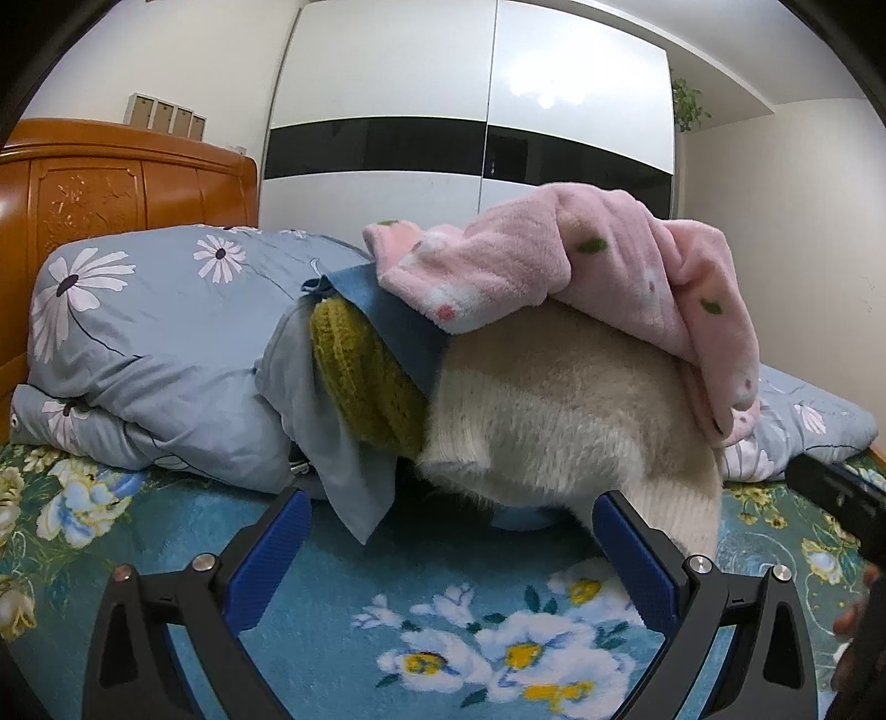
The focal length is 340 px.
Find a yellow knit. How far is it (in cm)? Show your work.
Position in the image: (380, 401)
Endpoints: (336, 403), (395, 359)
Apparent span = √((395 - 336)² + (403 - 359)²) = 74 px
True span ≈ 4.3 cm
Distance from the camera = focal length · true span / apparent span = 340 · 4.3 / 74 = 19.8 cm
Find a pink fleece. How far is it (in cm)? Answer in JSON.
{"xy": [588, 248], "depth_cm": 17.8}
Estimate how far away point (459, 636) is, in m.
0.183
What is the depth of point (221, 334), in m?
0.409
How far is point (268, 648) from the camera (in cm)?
14.9
